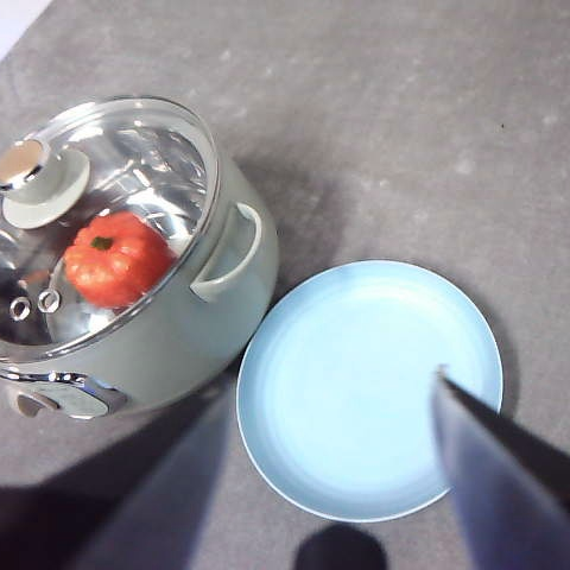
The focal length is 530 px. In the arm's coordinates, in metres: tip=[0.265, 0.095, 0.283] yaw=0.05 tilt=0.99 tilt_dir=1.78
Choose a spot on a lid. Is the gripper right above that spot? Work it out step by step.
Lid: at (139, 157)
Spot straight below the gripper: (427, 549)
Offset right in the picture ≈ -0.213 m
Offset up in the picture ≈ 0.303 m
Picture right, in the arm's axes = (cos(yaw), sin(yaw)) = (cos(0.05), sin(0.05)) = (0.999, 0.050)
Picture up, in the arm's axes = (-sin(yaw), cos(yaw)) = (-0.050, 0.999)
Move = offset right × picture right + offset up × picture up = -0.213 × (0.999, 0.050) + 0.303 × (-0.050, 0.999) = (-0.228, 0.292) m
New position = tip + move = (0.265, 0.095) + (-0.228, 0.292) = (0.037, 0.387) m
Distance to move = √((-0.228)² + 0.292²) = 0.370 m
Lined up (within 0.02 m)? 0.370 ≥ 0.02, so no
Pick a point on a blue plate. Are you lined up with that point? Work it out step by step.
Blue plate: at (340, 362)
Spot straight below the gripper: (427, 549)
Offset right in the picture ≈ -0.055 m
Offset up in the picture ≈ 0.134 m
Picture right, in the arm's axes = (cos(yaw), sin(yaw)) = (cos(0.05), sin(0.05)) = (0.999, 0.050)
Picture up, in the arm's axes = (-sin(yaw), cos(yaw)) = (-0.050, 0.999)
Move = offset right × picture right + offset up × picture up = -0.055 × (0.999, 0.050) + 0.134 × (-0.050, 0.999) = (-0.062, 0.131) m
New position = tip + move = (0.265, 0.095) + (-0.062, 0.131) = (0.203, 0.226) m
Distance to move = √((-0.062)² + 0.131²) = 0.145 m
Lined up (within 0.02 m)? 0.145 ≥ 0.02, so no
